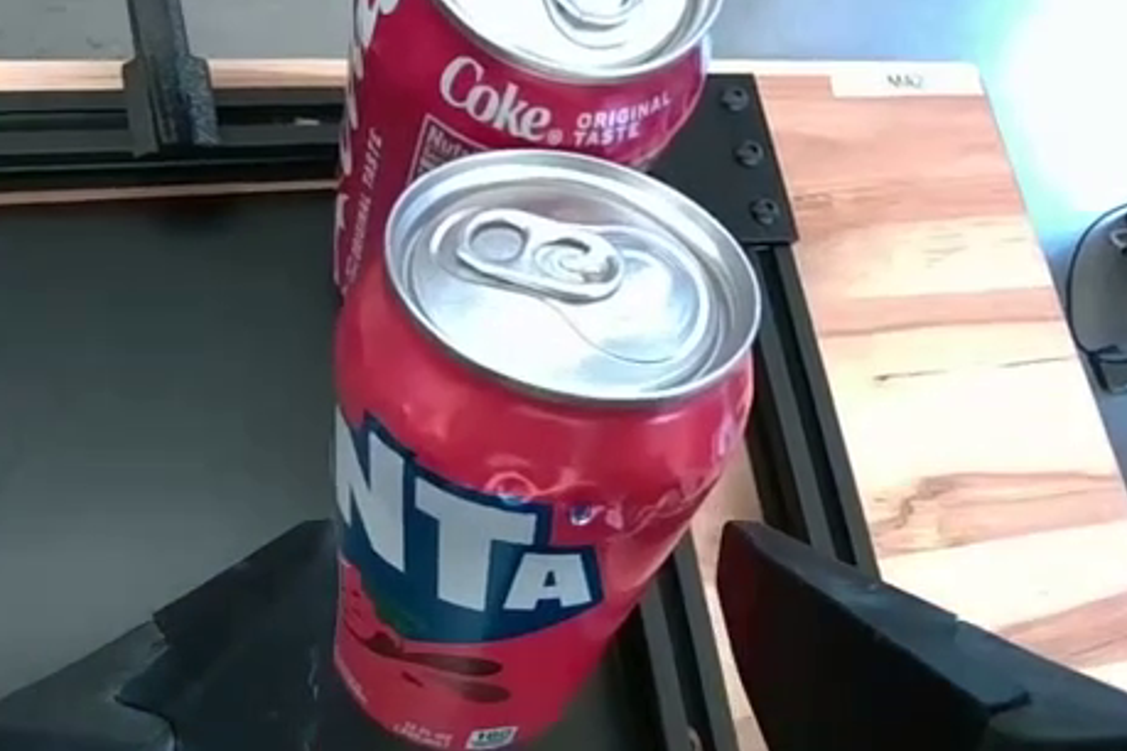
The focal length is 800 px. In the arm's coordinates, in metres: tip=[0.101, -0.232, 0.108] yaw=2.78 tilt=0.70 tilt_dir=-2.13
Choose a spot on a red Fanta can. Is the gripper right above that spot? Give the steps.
Red Fanta can: at (531, 442)
Where the gripper would land: (526, 554)
Gap right in the image ≈ -0.003 m
Gap up in the image ≈ 0.011 m
Image right, in the arm's axes = (cos(yaw), sin(yaw)) = (cos(2.78), sin(2.78)) = (-0.935, 0.354)
Image up, in the arm's axes = (-sin(yaw), cos(yaw)) = (-0.354, -0.935)
Move = gap right × image right + gap up × image up = -0.003 × (-0.935, 0.354) + 0.011 × (-0.354, -0.935) = (-0.001, -0.011) m
Target = tip + move = (0.101, -0.232) + (-0.001, -0.011) = (0.100, -0.243) m
Distance to move = √((-0.001)² + (-0.011)²) = 0.011 m
Lined up (within 0.02 m)? 0.011 < 0.02, so yes
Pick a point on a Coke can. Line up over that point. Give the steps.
Coke can: at (529, 65)
Where the gripper would land: (526, 554)
Gap right in the image ≈ 0.000 m
Gap up in the image ≈ 0.074 m
Image right, in the arm's axes = (cos(yaw), sin(yaw)) = (cos(2.78), sin(2.78)) = (-0.935, 0.354)
Image up, in the arm's axes = (-sin(yaw), cos(yaw)) = (-0.354, -0.935)
Move = gap right × image right + gap up × image up = 0.000 × (-0.935, 0.354) + 0.074 × (-0.354, -0.935) = (-0.026, -0.069) m
Target = tip + move = (0.101, -0.232) + (-0.026, -0.069) = (0.075, -0.301) m
Distance to move = √((-0.026)² + (-0.069)²) = 0.074 m
Lined up to begin with (within 0.02 m)? 0.074 ≥ 0.02, so no
